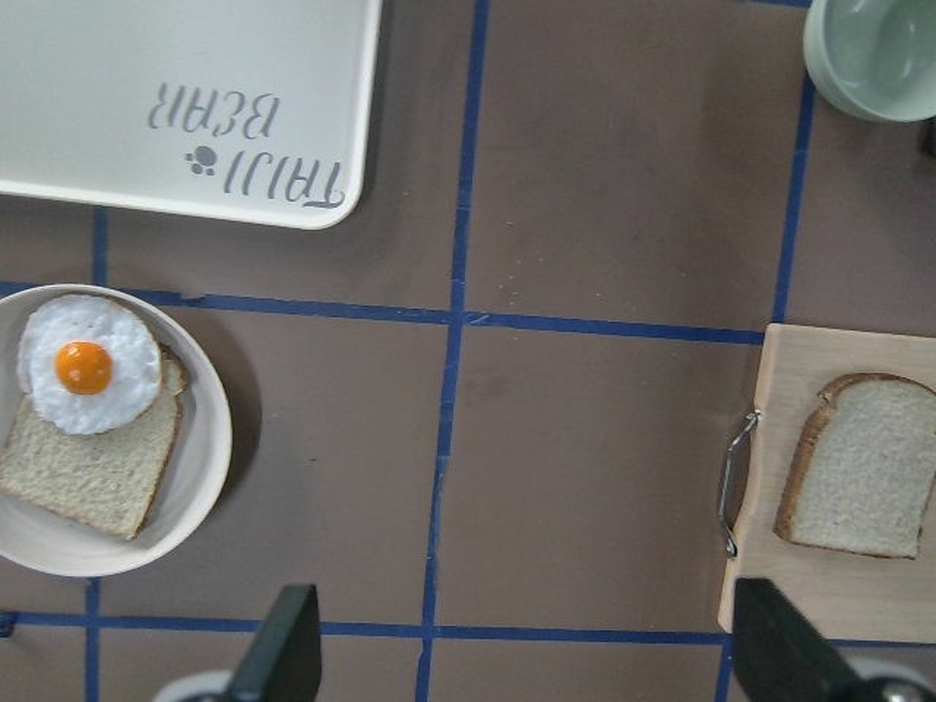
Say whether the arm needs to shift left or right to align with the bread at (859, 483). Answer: right
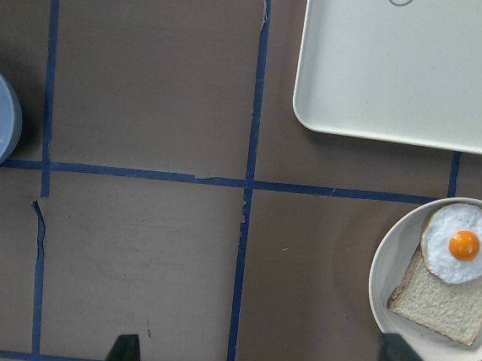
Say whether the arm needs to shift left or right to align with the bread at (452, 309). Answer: right
